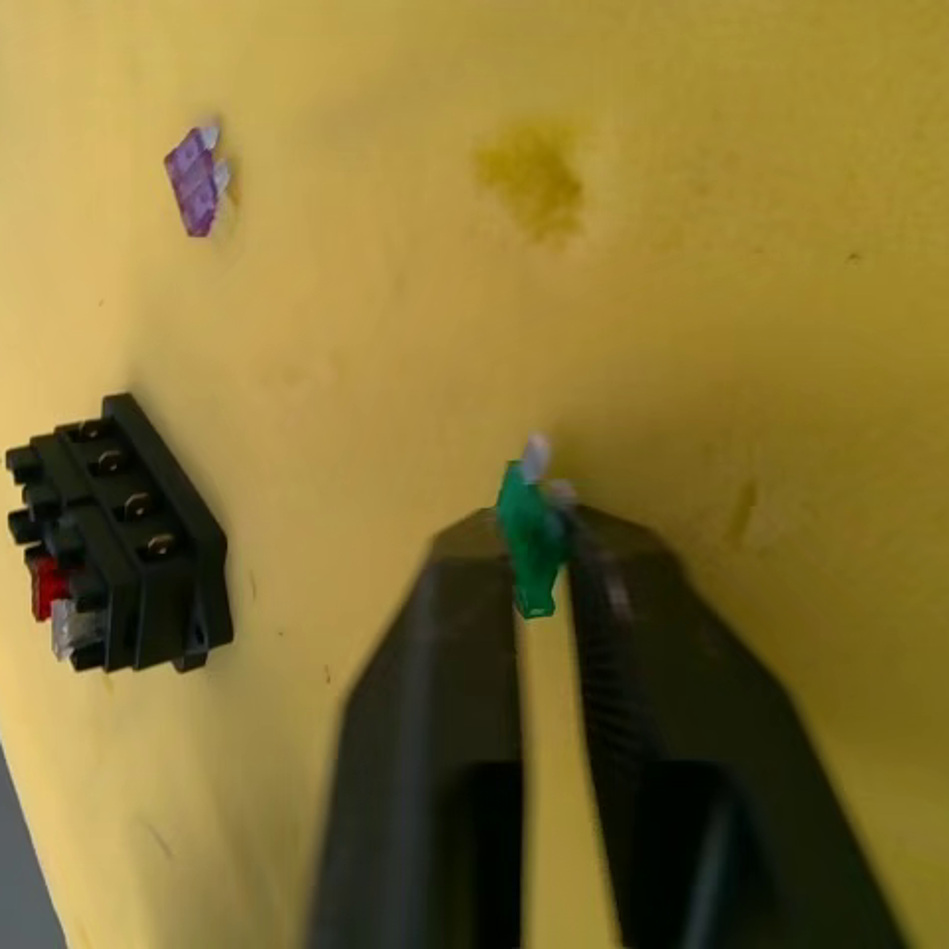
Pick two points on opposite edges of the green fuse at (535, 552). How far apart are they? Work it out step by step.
Physical span ≈ 2.4 cm
Opposite edges: (535, 435), (535, 617)
Span in pixels = 617 - 435 = 182 px
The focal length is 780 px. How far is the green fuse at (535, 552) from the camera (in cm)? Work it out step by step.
Distance = focal length × physical span / span in pixels = 780 × 2.4 / 182 = 10.3 cm
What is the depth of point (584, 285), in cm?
9.4
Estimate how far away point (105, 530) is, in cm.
19.4
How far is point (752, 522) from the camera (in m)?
0.083
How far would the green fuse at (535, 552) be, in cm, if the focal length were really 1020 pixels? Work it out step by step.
Distance = focal length × physical span / span in pixels = 1020 × 2.4 / 182 = 13.5 cm
